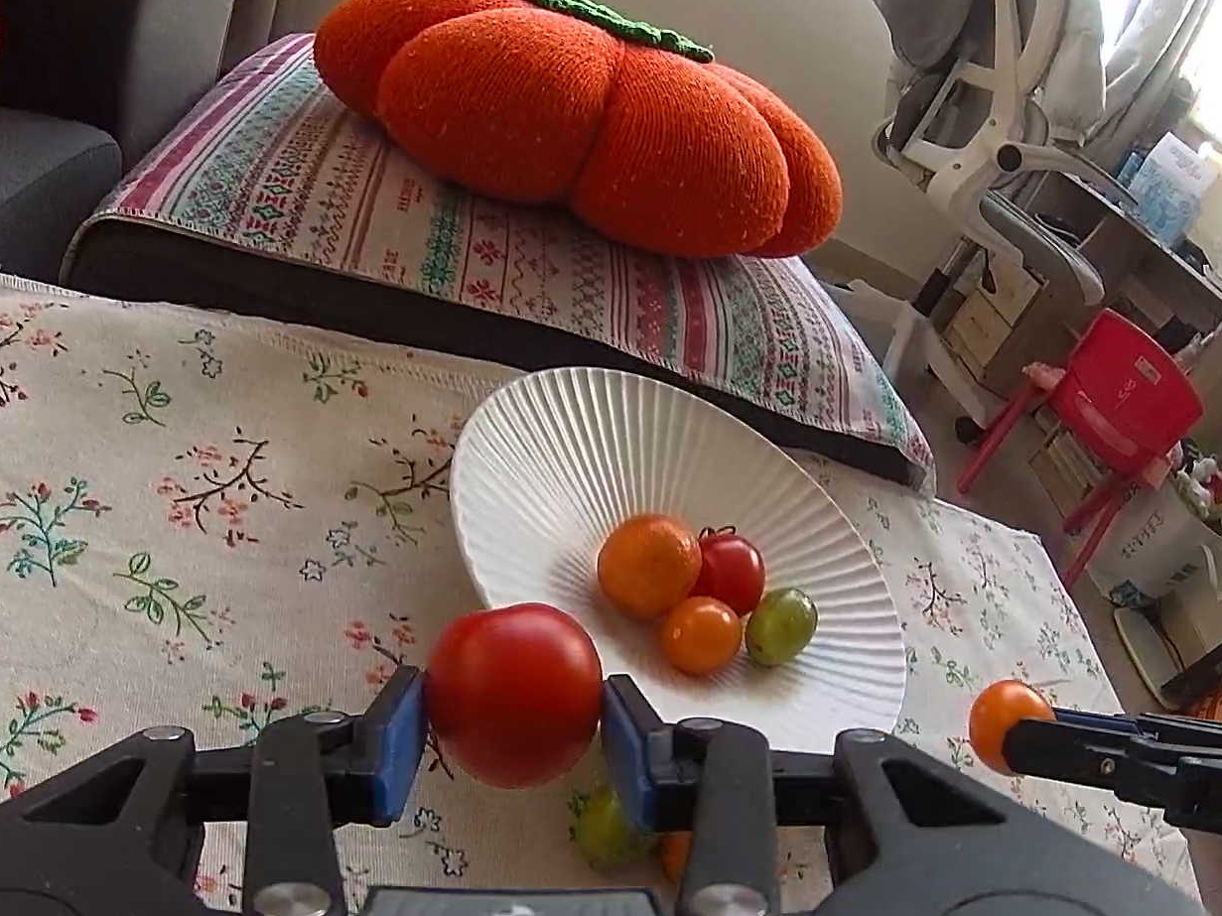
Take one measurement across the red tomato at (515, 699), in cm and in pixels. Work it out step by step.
True size ≈ 3.8 cm
Opposite edges: (500, 608), (530, 786)
Apparent size = √((530 - 500)² + (786 - 608)²) = 181 px
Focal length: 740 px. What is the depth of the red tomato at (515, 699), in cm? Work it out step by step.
Depth = focal length × true size / apparent size = 740 × 3.8 / 181 = 15.5 cm
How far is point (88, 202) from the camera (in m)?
0.403
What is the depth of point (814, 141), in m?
0.407
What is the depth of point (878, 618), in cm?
31.1
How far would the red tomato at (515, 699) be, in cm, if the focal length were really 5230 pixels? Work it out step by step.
Depth = focal length × true size / apparent size = 5230 × 3.8 / 181 = 109.8 cm
